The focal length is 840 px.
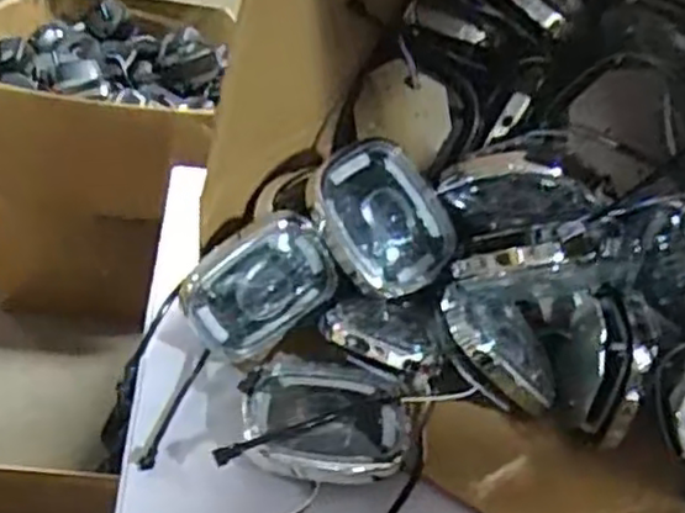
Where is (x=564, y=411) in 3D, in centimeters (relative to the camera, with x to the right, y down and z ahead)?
(16.0, 11.4, 63.3)

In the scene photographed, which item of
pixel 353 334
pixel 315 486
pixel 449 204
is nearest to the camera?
pixel 315 486

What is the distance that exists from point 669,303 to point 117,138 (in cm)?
112.1

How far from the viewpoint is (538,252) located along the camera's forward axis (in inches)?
22.19

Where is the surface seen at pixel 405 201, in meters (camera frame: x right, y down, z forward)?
(0.044, -0.039, 0.640)

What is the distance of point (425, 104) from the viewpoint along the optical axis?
67.5 cm

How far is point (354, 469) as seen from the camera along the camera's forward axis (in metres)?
0.549

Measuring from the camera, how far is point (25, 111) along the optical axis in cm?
150.8

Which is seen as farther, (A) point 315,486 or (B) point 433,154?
(B) point 433,154

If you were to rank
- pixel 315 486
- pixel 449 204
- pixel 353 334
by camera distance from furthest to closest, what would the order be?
1. pixel 449 204
2. pixel 353 334
3. pixel 315 486

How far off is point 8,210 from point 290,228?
124.5 centimetres

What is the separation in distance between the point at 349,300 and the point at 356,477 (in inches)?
5.51

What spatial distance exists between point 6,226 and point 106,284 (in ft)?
0.791

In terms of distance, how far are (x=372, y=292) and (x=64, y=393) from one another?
1.064m

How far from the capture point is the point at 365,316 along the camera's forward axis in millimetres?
626

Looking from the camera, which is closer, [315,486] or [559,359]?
[315,486]

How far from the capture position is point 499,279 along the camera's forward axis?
590mm

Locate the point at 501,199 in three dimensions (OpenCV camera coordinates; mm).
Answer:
(109, -38, 619)

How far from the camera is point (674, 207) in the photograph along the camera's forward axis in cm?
60.6

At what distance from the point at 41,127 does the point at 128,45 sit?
0.353 m

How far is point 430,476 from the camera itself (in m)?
0.585

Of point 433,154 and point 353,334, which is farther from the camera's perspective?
point 433,154

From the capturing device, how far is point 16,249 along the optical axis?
170.1 centimetres
